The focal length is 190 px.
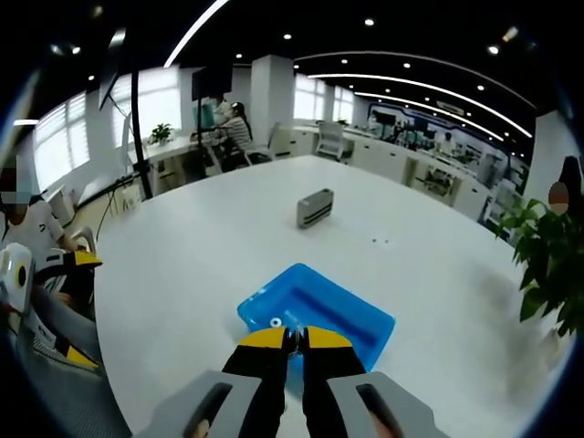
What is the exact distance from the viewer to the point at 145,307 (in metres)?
0.235

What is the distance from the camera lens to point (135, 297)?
24.5 cm

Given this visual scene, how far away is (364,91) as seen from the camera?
505.4cm

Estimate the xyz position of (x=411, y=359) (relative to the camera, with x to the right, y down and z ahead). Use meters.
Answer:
(0.169, 0.182, 0.197)

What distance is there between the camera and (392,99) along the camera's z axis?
4744 mm

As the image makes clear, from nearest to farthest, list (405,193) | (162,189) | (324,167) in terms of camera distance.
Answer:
1. (405,193)
2. (324,167)
3. (162,189)

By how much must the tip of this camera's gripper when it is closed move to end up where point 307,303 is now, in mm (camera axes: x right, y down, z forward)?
(16, 45, 155)

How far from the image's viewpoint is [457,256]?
387mm

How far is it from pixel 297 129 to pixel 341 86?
414.3 centimetres

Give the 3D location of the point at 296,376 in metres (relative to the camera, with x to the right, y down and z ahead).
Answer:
(0.002, 0.175, 0.189)

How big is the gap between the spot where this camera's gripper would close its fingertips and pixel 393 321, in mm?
150

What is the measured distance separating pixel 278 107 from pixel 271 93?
40.5 cm

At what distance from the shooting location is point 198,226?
43.7 centimetres

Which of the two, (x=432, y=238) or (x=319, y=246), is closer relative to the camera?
(x=319, y=246)

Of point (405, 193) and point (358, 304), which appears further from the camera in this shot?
point (405, 193)

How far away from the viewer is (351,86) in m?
5.014

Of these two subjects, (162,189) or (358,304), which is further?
(162,189)

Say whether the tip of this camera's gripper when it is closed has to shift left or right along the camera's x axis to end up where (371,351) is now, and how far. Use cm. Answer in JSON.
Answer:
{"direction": "right", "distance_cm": 9.9}

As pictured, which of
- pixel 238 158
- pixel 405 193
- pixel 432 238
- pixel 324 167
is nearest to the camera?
pixel 432 238

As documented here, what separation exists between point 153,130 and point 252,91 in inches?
91.89

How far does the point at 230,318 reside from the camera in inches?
9.91

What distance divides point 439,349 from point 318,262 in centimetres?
27.8

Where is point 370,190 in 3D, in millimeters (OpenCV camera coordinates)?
(301, -169, 703)

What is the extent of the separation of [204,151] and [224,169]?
0.339 metres

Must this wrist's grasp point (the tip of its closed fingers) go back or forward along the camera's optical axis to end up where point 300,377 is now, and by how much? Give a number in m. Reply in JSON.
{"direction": "forward", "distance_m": 0.063}

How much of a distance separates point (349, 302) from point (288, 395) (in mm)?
146

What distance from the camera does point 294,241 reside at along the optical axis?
413 mm
